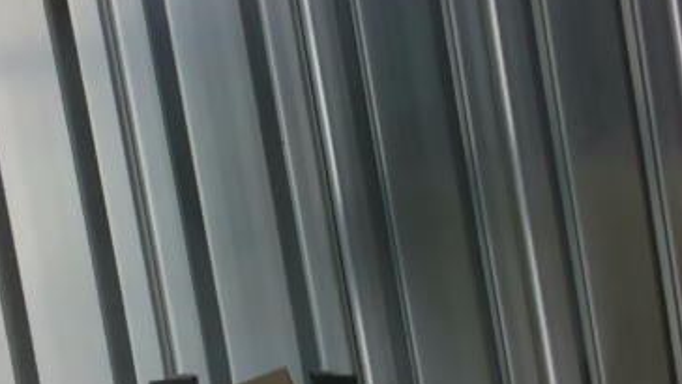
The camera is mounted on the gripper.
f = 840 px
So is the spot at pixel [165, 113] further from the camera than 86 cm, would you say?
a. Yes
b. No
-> b. No
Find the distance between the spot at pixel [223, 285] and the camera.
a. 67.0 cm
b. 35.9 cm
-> b. 35.9 cm
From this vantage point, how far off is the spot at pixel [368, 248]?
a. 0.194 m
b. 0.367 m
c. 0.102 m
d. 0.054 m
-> b. 0.367 m
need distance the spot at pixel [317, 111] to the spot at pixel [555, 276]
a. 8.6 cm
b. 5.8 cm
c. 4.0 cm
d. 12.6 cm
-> d. 12.6 cm
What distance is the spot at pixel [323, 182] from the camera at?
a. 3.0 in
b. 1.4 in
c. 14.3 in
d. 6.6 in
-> c. 14.3 in
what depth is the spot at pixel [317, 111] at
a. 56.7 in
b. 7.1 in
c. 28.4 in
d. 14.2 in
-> d. 14.2 in
